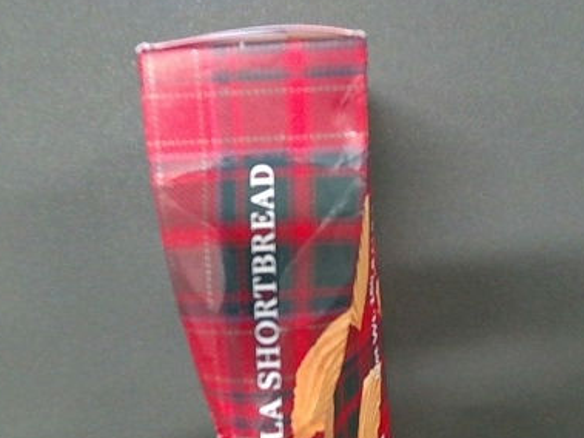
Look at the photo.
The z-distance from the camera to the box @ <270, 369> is 10 centimeters.
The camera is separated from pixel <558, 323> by 20 centimeters.
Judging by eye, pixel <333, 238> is 10 centimeters from the camera.
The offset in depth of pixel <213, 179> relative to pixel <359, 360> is -2 centimeters.
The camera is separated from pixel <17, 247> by 21 centimeters.
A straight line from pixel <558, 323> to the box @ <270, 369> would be 14 centimeters long.
